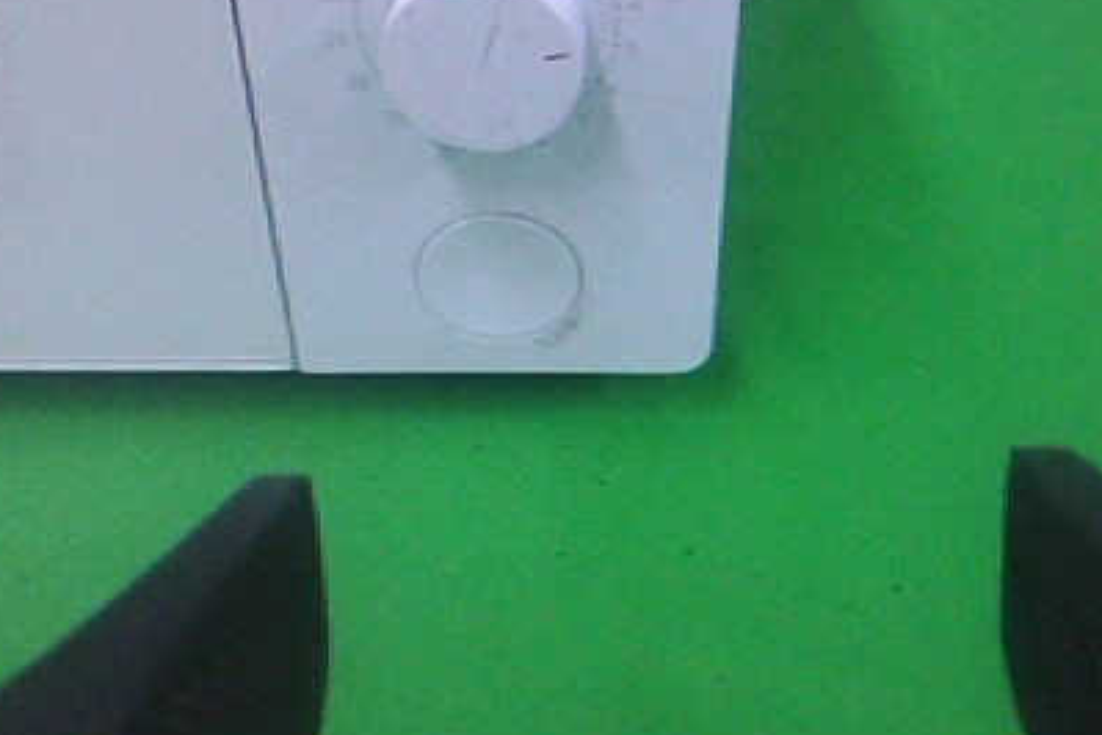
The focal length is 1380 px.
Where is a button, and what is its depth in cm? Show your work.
Location: (498, 274)
Opposite edges: (418, 279), (581, 279)
Apparent span = 581 - 418 = 163 px
Actual span: about 3.5 cm
Distance = focal length * actual span / apparent span = 1380 * 3.5 / 163 = 29.6 cm
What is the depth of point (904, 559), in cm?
29.6
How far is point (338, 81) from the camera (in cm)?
26.4
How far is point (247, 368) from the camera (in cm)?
30.9
